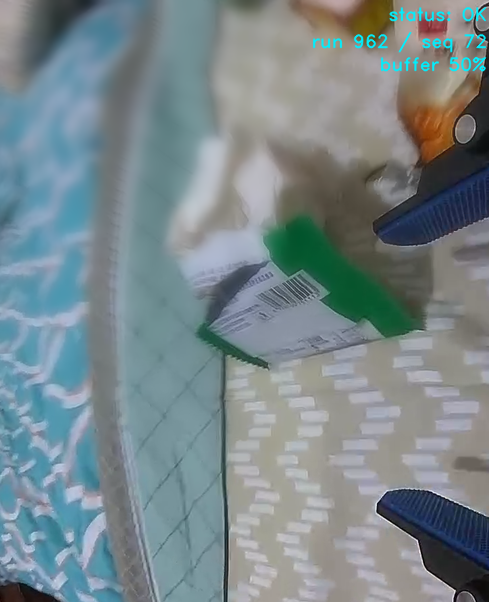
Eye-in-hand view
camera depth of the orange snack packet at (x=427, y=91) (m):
0.152
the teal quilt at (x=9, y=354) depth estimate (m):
0.636
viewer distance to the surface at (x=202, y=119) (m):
0.290
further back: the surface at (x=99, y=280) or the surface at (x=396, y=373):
surface at (x=99, y=280)
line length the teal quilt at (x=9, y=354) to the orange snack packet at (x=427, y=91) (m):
0.708
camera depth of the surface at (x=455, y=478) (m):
0.136
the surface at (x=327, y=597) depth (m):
0.160
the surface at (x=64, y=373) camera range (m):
0.444
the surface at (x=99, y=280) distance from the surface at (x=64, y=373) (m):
0.181
